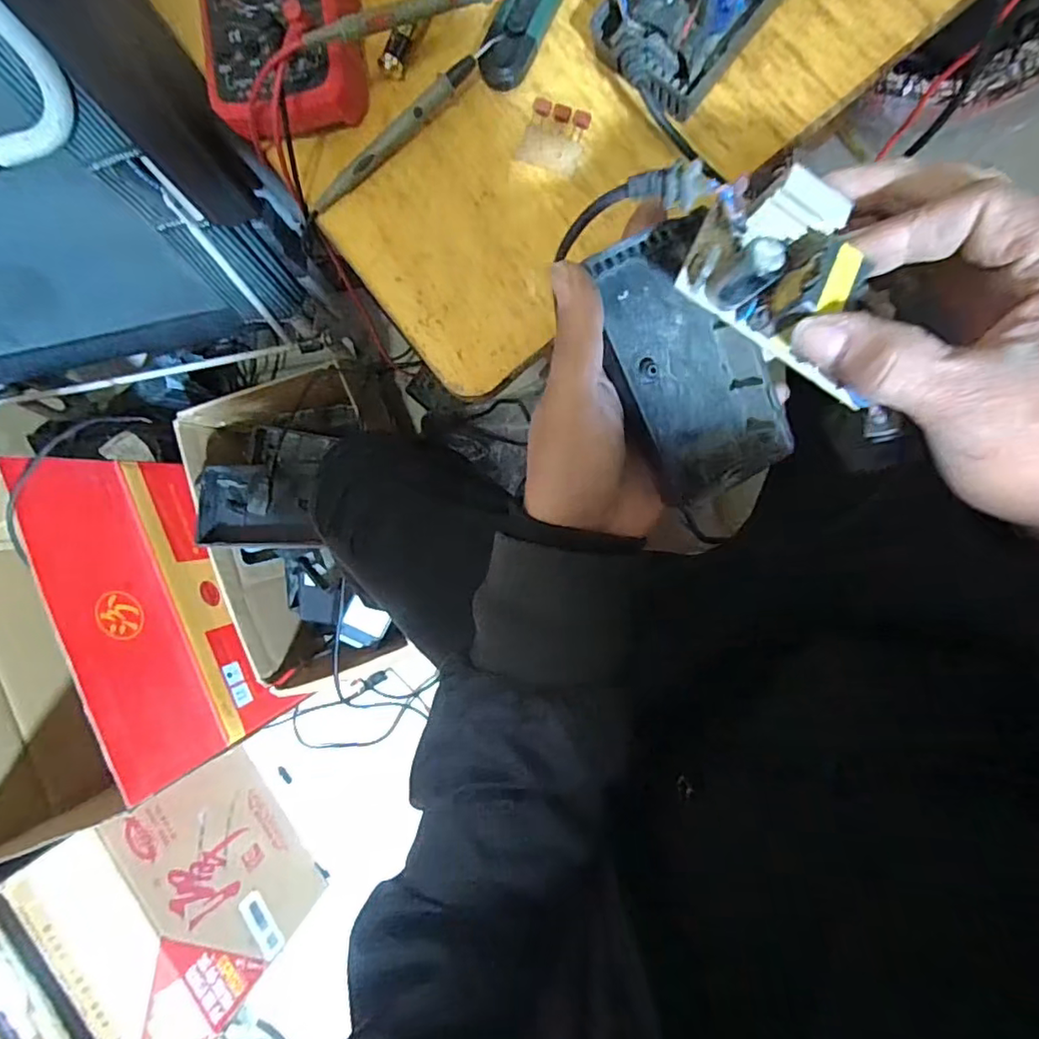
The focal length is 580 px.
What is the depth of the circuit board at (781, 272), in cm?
21.9
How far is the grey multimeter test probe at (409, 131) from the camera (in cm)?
35.4
